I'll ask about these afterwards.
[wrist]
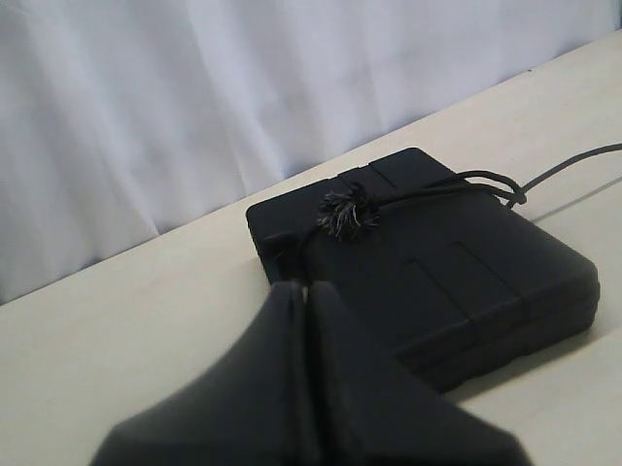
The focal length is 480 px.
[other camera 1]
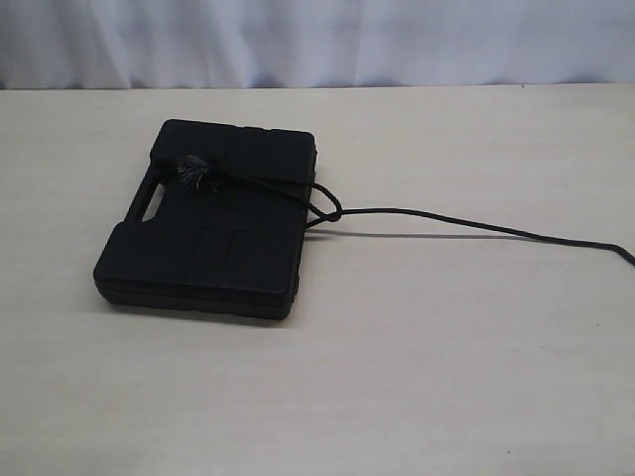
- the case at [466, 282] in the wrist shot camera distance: 35.5 cm.
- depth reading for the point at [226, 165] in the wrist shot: 69.7 cm.
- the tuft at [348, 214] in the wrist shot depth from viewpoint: 43.0 cm.
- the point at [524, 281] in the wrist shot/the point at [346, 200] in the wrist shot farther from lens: The point at [346, 200] in the wrist shot.
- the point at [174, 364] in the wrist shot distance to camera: 44.0 cm.
